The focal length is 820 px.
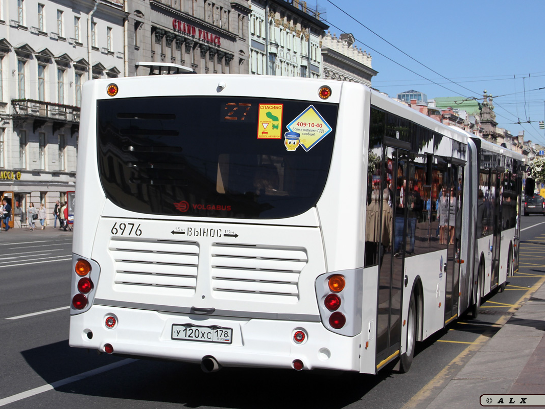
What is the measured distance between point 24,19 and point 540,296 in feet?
129

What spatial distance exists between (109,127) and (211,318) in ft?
6.04

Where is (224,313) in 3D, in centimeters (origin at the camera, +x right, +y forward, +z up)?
(-37, 630, -84)

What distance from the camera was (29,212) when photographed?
144ft

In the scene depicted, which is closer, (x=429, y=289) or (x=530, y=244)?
(x=429, y=289)

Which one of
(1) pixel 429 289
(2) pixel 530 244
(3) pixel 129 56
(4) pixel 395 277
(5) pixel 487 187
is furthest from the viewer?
(3) pixel 129 56

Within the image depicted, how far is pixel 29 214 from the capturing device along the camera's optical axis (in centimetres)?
4398

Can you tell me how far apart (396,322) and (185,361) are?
2195mm

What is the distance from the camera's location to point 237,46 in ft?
247

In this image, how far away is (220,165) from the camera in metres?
6.45

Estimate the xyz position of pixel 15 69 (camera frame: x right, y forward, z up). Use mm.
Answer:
(-14498, 46121, 7609)

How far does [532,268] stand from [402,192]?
16223 mm

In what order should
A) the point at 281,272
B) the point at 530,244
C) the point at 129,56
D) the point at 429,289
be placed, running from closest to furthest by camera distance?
the point at 281,272, the point at 429,289, the point at 530,244, the point at 129,56

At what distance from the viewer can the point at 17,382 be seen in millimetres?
7337

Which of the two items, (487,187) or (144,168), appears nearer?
(144,168)

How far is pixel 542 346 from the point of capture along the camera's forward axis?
896 centimetres

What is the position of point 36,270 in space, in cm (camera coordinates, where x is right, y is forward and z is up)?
(-539, 1865, -150)

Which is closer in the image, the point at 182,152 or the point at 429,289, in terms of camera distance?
the point at 182,152

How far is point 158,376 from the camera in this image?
7.81 meters

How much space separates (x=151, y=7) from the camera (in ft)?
200

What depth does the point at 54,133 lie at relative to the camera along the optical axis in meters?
49.3

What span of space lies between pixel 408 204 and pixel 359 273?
6.20 feet

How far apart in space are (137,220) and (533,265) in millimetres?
18905
